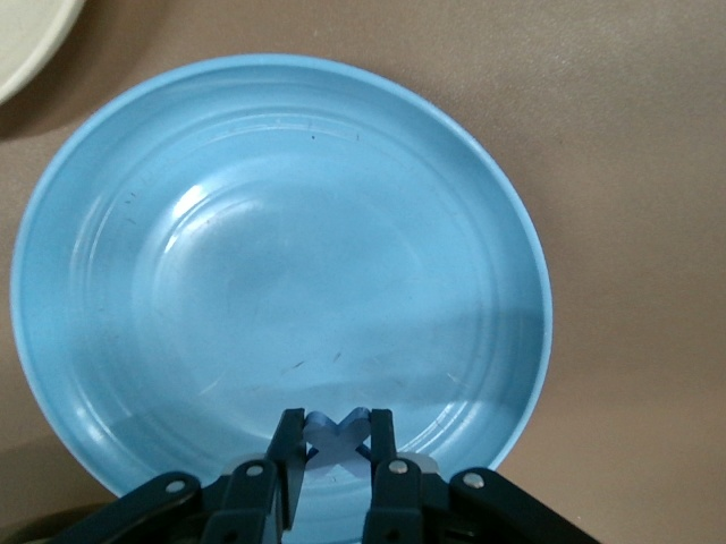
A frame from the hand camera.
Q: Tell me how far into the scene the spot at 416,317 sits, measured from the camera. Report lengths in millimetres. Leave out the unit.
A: 182
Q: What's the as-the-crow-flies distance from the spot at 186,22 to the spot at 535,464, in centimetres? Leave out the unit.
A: 24.1
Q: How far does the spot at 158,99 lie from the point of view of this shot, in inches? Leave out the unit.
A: 5.6
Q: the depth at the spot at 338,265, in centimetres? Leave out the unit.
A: 17.7
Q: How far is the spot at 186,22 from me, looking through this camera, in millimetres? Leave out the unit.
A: 158
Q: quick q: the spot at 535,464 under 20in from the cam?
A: yes
